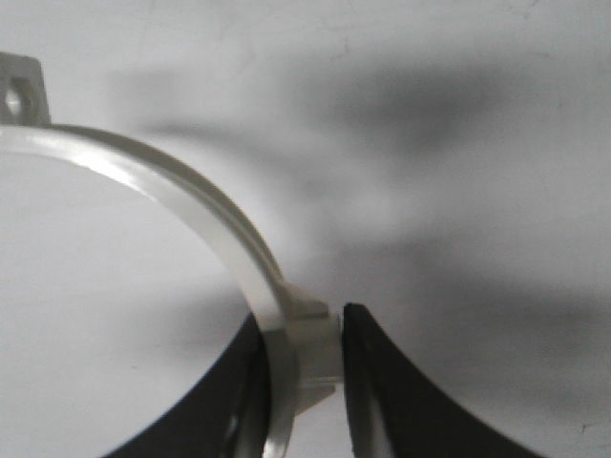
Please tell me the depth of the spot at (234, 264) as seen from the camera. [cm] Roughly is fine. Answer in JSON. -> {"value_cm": 10}
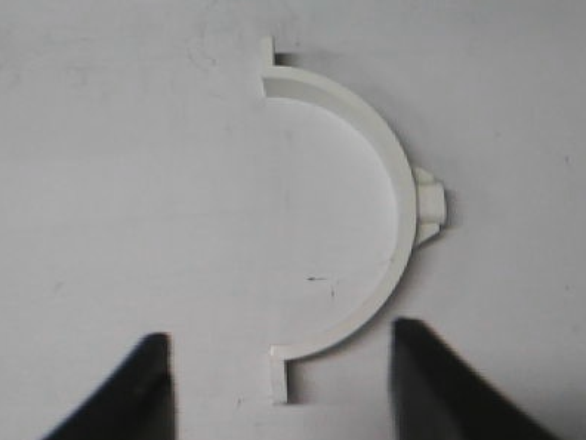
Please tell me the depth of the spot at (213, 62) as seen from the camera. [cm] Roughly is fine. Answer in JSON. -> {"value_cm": 33}
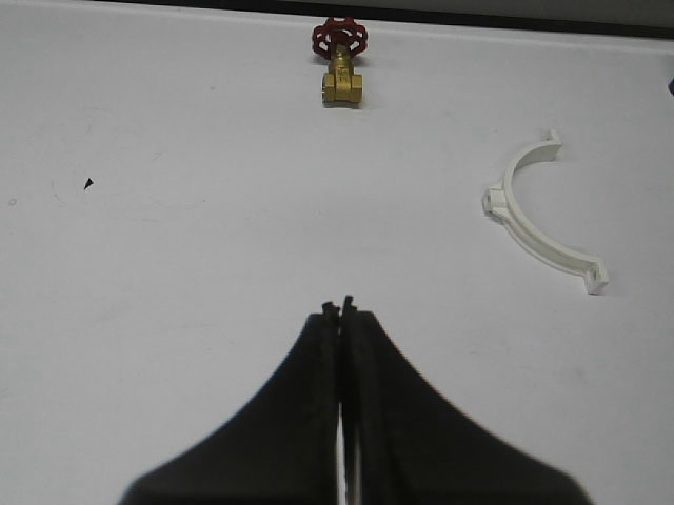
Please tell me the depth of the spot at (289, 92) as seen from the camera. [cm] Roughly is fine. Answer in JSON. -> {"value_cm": 47}
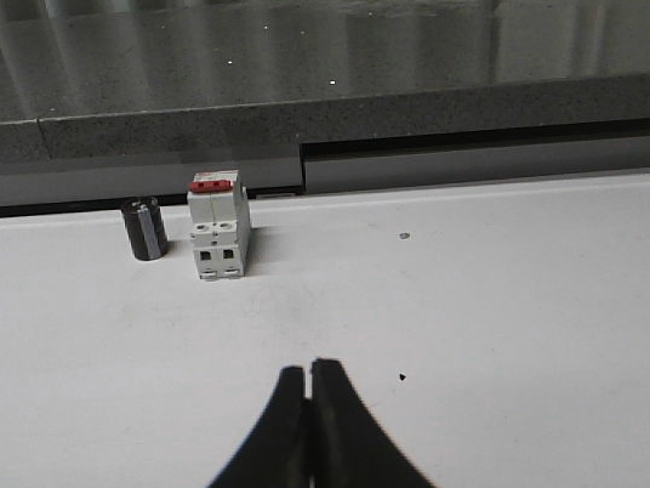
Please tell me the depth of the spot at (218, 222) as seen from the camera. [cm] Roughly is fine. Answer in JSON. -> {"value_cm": 45}
